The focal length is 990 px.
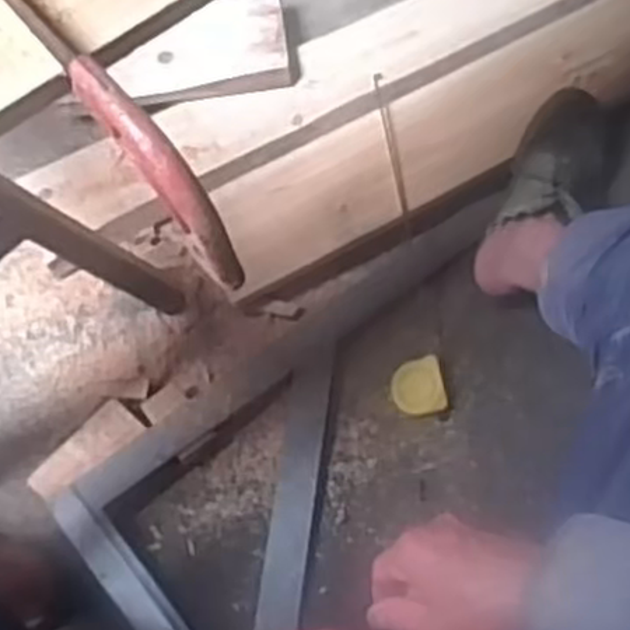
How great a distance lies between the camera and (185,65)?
46.58 inches

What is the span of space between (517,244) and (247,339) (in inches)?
12.14

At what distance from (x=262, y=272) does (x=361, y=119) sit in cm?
21.3

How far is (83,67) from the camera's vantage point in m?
0.61

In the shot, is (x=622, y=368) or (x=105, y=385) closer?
(x=622, y=368)

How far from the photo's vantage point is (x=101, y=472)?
1016 millimetres

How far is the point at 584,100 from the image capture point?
1.12m

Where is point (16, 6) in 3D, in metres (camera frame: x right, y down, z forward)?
(-0.185, -0.192, 0.661)

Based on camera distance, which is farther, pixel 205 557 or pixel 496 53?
pixel 496 53

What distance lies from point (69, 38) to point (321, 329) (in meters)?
0.49

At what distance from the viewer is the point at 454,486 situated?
1.01m

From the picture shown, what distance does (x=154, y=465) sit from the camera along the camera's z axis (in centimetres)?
102.1

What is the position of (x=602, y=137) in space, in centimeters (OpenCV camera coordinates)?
(33.5, -20.5, 113.3)

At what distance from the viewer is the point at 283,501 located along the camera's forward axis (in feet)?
3.29

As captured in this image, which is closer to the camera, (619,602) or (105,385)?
(619,602)

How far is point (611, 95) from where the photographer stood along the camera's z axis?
1134 mm

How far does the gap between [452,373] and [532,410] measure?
9.9 cm

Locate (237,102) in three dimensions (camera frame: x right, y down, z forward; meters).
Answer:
(-0.085, -0.240, 1.168)

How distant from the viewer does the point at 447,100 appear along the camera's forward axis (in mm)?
1136

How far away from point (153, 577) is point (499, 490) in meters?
0.36

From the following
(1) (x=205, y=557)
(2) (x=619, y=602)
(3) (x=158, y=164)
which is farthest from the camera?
(1) (x=205, y=557)

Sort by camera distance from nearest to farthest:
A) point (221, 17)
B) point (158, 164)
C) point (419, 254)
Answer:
1. point (158, 164)
2. point (419, 254)
3. point (221, 17)

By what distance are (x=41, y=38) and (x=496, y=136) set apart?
23.25 inches
